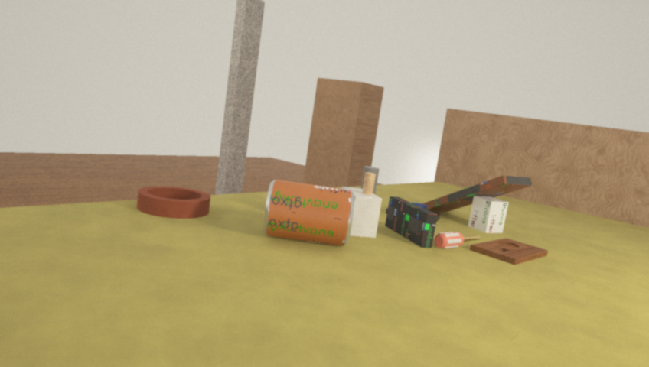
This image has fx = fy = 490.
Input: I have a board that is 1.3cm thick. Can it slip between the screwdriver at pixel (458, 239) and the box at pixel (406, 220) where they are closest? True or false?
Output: false
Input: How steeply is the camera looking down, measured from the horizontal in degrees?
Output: roughly 8 degrees
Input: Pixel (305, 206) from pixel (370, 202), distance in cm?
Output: roughly 13.2cm
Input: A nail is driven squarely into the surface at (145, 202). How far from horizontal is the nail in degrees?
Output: roughly 0 degrees
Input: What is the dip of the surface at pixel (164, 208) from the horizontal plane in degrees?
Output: roughly 90 degrees
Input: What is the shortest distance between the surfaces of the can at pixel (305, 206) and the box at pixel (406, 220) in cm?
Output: roughly 10.7cm
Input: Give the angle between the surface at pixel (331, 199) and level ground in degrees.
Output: roughly 44 degrees
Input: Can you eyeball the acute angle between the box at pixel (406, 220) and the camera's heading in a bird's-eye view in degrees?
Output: roughly 21 degrees
